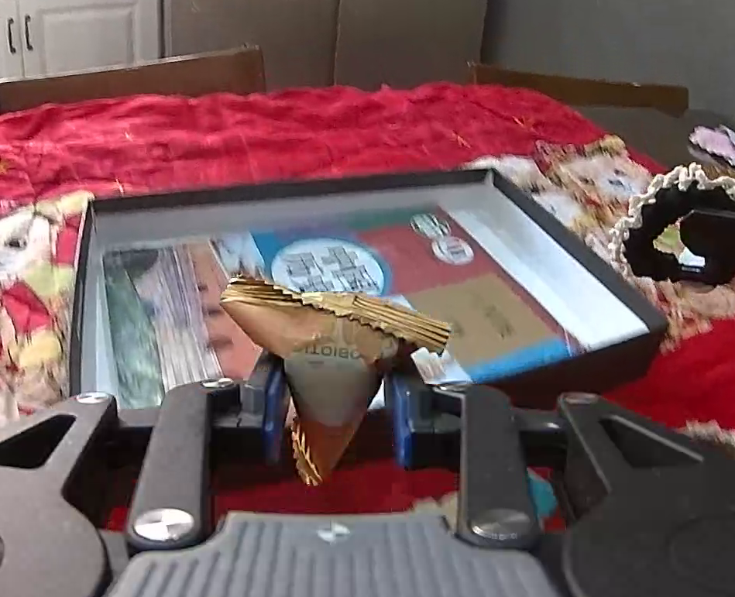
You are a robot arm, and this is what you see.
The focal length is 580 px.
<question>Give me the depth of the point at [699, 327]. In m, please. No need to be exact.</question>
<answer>0.37 metres.</answer>
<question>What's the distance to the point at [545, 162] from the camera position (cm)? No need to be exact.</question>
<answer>57 centimetres.</answer>
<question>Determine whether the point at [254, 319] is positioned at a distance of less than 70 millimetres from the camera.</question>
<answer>No.</answer>
